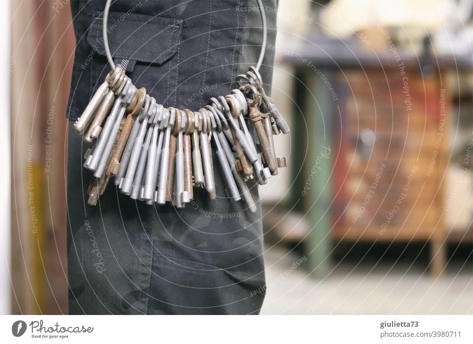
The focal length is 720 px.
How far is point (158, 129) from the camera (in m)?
0.74
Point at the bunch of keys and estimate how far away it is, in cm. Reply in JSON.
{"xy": [179, 143], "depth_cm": 73.9}
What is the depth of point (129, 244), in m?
0.76
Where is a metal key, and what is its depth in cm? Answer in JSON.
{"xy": [114, 129], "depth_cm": 70.7}
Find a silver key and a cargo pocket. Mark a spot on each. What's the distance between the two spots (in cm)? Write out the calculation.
Silver key: at (138, 146), depth ≈ 71.8 cm
Cargo pocket: at (132, 47), depth ≈ 74.0 cm
Gap across the image ≈ 10.3 cm
Depth gap = 74.0 - 71.8 = 2.2 cm
Straight-line distance = sqrt(gap across the image^2 + depth gap^2) = sqrt(10.3^2 + 2.2^2) = 10.5 cm
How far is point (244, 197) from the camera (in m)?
0.76
